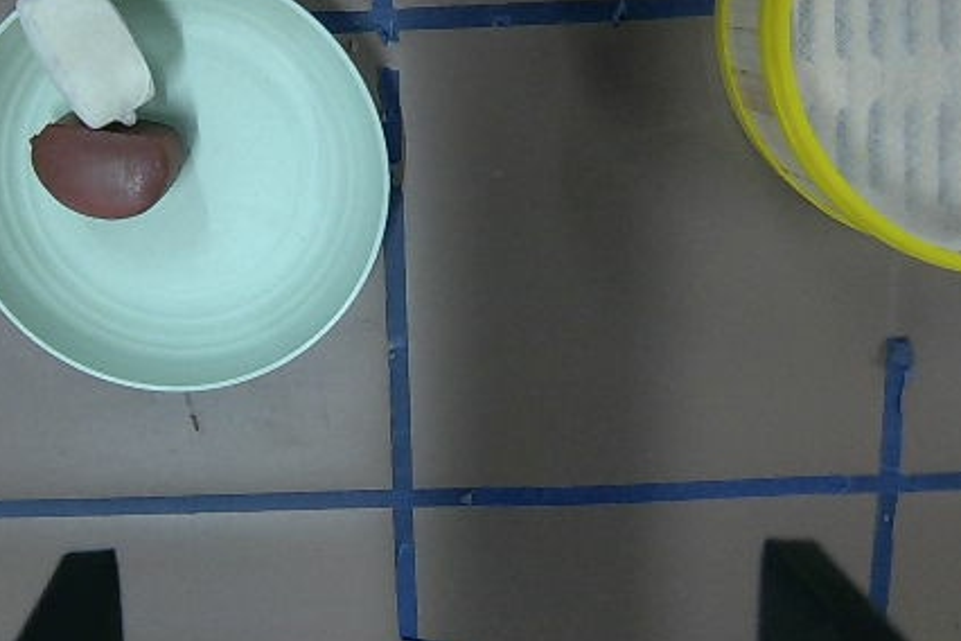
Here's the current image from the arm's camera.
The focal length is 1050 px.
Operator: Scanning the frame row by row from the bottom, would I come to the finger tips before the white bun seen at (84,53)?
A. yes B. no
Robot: A
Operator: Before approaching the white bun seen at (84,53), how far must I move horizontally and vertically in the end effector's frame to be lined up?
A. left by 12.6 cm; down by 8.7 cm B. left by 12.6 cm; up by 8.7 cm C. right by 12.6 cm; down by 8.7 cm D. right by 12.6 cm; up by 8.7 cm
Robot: B
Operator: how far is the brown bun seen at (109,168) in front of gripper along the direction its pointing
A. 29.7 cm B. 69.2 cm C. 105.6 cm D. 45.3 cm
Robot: A
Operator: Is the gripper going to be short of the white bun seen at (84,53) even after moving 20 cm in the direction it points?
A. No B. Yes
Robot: B
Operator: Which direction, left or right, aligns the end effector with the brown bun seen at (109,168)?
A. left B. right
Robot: A
